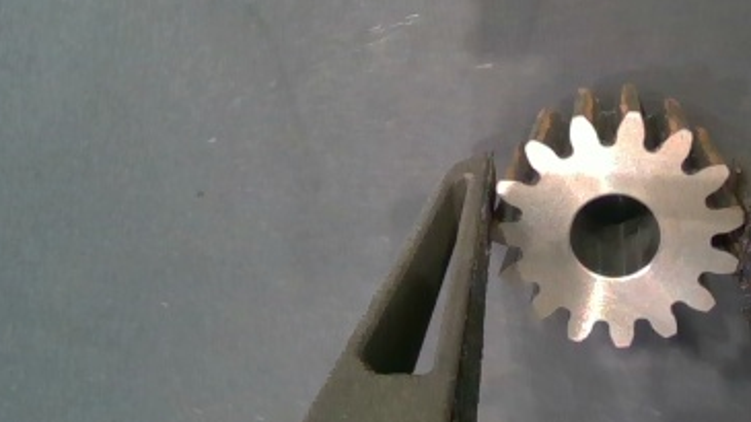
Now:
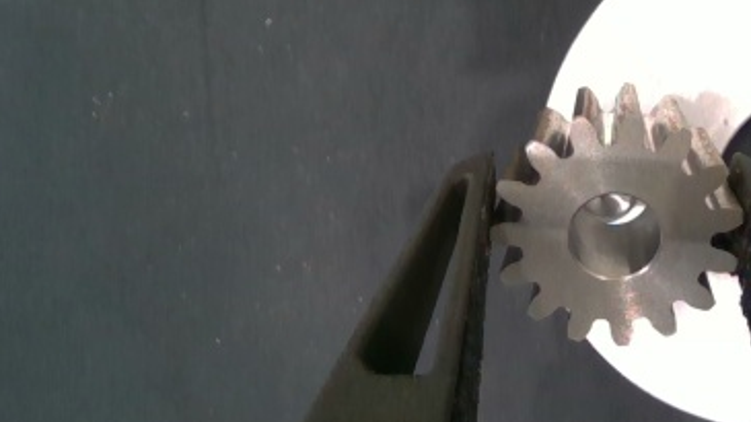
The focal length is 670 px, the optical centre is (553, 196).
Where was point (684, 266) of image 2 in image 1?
moved
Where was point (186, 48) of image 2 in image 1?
out of view
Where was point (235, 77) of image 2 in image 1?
[574, 25]
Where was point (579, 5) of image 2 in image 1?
out of view
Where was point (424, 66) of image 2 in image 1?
out of view
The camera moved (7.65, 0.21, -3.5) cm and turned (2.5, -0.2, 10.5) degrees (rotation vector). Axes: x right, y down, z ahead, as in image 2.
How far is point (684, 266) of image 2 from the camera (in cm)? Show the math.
In image 1: it moved, so can't triangulate
Estimated depth ≈ 11.4 cm
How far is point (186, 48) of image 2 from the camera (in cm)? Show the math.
In image 1: out of view, so can't triangulate
Estimated depth ≈ 16.1 cm
